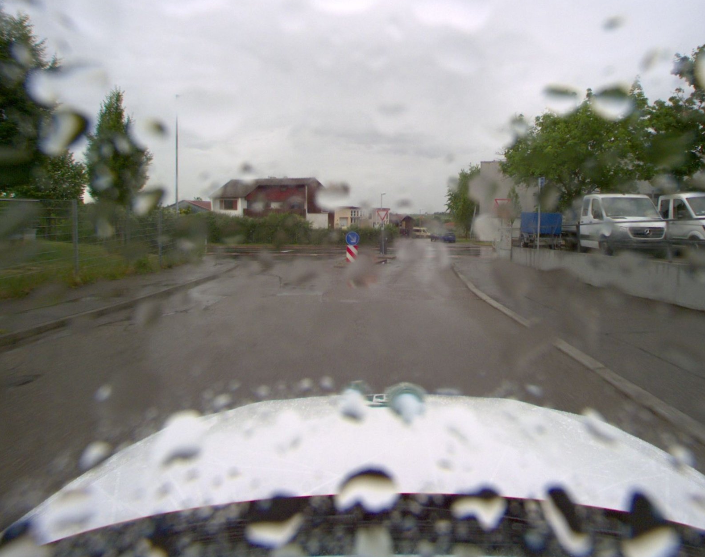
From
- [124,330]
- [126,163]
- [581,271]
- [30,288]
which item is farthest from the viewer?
[126,163]

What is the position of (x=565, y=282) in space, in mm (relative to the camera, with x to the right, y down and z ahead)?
(5803, 83, 11484)

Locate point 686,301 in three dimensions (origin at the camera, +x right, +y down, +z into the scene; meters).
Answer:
(6.01, 0.41, 7.48)

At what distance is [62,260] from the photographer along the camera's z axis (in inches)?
577

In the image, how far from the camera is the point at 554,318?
7.17 meters

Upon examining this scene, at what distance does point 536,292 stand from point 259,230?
42.4 meters

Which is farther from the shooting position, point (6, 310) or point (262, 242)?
point (262, 242)

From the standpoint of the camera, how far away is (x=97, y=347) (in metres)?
6.25

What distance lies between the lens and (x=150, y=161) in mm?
17870

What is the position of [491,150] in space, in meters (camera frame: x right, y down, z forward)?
(7.20, -6.53, 21.26)

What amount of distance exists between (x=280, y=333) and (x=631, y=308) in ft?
20.6

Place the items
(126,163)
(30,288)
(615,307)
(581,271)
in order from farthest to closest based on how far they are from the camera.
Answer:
(126,163) > (581,271) > (30,288) > (615,307)

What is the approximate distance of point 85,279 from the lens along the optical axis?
38.2 ft

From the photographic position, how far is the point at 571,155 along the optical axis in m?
18.9

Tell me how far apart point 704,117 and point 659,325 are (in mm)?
21506

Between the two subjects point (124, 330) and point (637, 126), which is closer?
point (124, 330)

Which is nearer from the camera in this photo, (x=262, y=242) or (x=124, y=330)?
(x=124, y=330)

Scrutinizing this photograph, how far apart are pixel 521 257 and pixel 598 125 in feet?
24.3

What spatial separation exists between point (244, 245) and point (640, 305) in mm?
43615

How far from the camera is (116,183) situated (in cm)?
1725

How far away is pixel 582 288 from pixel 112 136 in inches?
690

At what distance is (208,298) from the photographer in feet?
34.4

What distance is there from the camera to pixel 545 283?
37.3 feet
